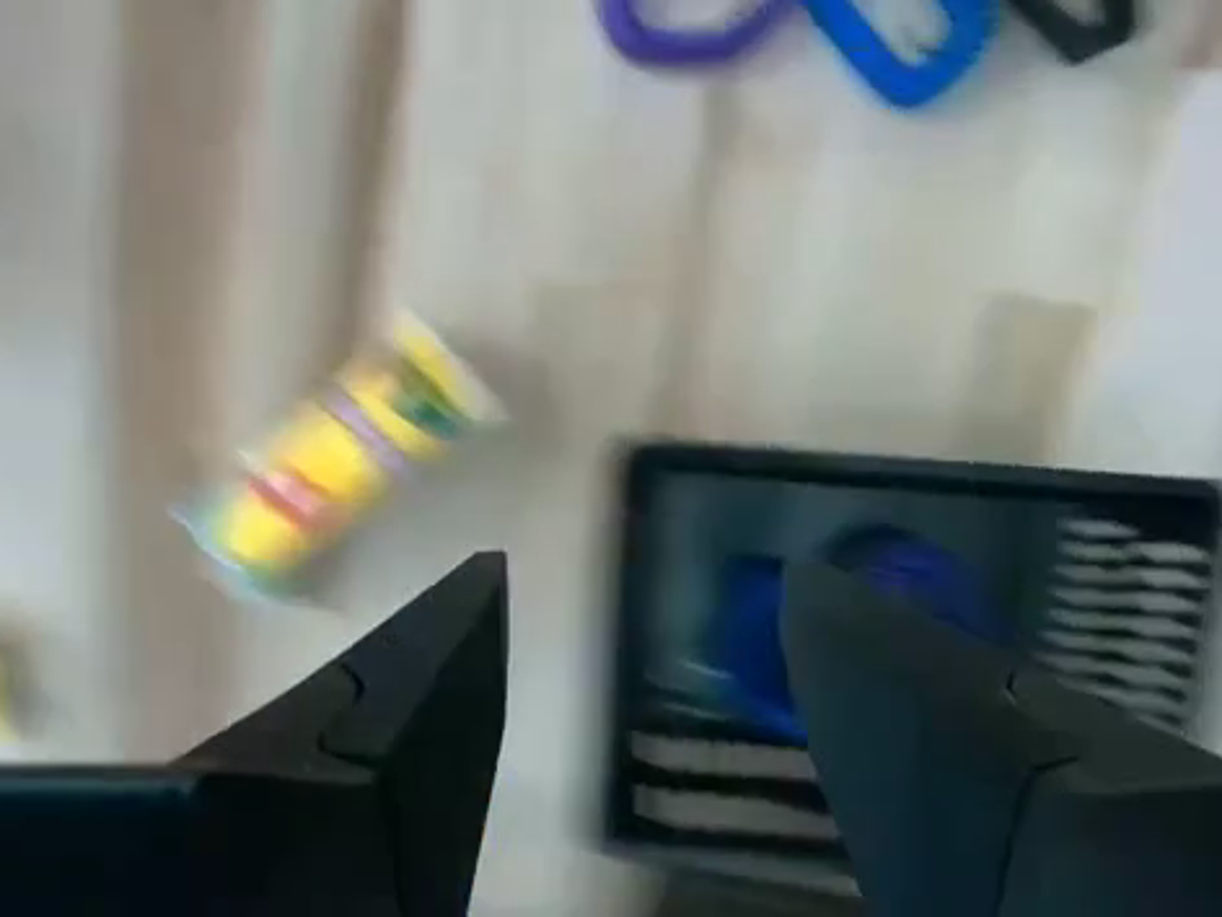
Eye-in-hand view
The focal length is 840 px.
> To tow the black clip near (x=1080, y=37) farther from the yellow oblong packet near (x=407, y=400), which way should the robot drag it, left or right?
Right
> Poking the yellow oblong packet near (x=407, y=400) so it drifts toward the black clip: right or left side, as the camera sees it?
Left
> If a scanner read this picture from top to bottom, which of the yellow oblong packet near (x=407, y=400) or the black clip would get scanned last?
The yellow oblong packet
